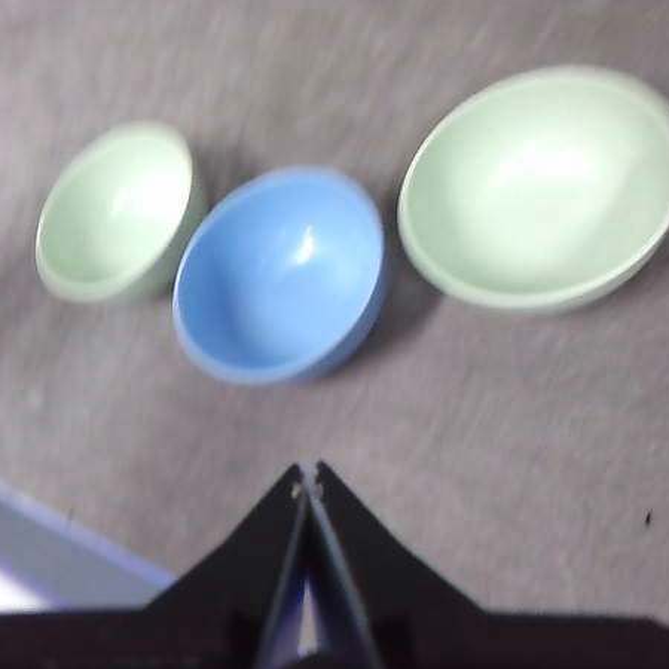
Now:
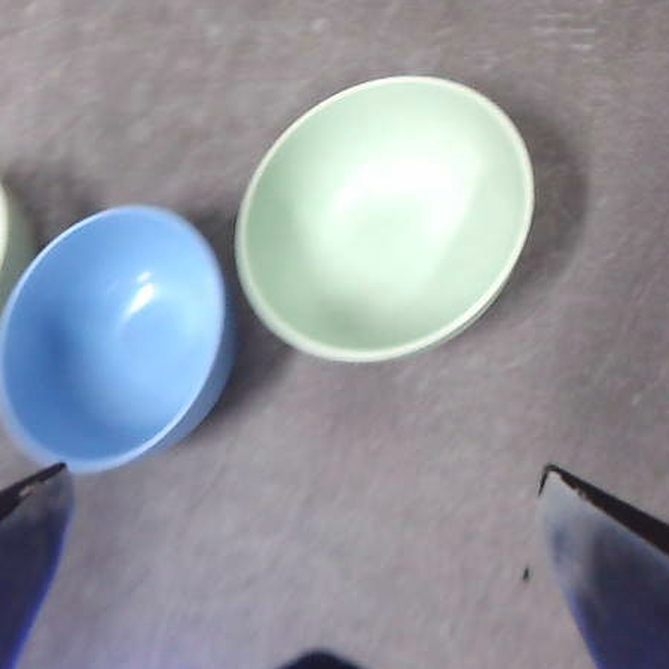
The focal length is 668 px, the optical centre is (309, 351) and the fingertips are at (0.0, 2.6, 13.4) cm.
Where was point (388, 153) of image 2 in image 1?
[542, 141]
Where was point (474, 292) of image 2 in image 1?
[622, 255]
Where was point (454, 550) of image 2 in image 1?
[577, 492]
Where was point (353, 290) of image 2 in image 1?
[502, 251]
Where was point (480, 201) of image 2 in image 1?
[630, 186]
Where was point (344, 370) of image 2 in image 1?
[483, 329]
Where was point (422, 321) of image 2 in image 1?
[568, 283]
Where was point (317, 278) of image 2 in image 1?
[469, 239]
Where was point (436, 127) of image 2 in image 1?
[593, 117]
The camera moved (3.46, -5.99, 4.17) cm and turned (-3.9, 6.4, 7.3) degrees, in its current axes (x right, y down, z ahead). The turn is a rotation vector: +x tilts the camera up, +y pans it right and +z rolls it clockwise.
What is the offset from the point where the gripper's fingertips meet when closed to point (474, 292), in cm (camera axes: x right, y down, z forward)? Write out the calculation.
Match in image 1: (622, 255)
Lens distortion: small
Without the rotation = (622, 255) rotated by (3.9, -6.4, -7.3) degrees = (522, 180)
Parallax in y = 180 - 292 = -112 px
Pixels from centre = 180 - 351 = -171 px
Depth = (focal length * move down - pixels from centre * move ahead) / parallax = (668 * (-5.99) - (-171) * 4.17) / (-112) = (-4001.32 - (-713.07)) / (-112) = -3288.25 / (-112) = 29.4 cm
Right of the camera = (x - centre x) * depth / focal length = (474 - 309) * 29.4 / 668 = 7.3 cm
Down from the camera = (y - centre y) * depth / focal length = (292 - 351) * 29.4 / 668 = -2.6 cm
Offset = (right, down, depth) - fingertips = (7.3, -2.6, 29.4) - (0.0, 2.6, 13.4) = (7.3, -5.2, 16.0) cm
Would closing now pinch that exact spot? no
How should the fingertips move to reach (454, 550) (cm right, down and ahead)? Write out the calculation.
Match in image 1: (577, 492)
Lens distortion: small
Without the rotation = (577, 492) rotated by (3.9, -6.4, -7.3) degrees = (504, 412)
Parallax in y = 412 - 550 = -138 px
Pixels from centre = 412 - 351 = 61 px
Depth = (focal length * move down - pixels from centre * move ahead) / parallax = (668 * (-5.99) - 61 * 4.17) / (-138) = (-4001.32 - 254.37) / (-138) = -4255.69 / (-138) = 30.8 cm
Right of the camera = (x - centre x) * depth / focal length = (454 - 309) * 30.8 / 668 = 6.7 cm
Down from the camera = (y - centre y) * depth / focal length = (550 - 351) * 30.8 / 668 = 9.2 cm
Offset = (right, down, depth) - fingertips = (6.7, 9.2, 30.8) - (0.0, 2.6, 13.4) = (6.7, 6.6, 17.4) cm
Would closing now pinch that exact spot? no
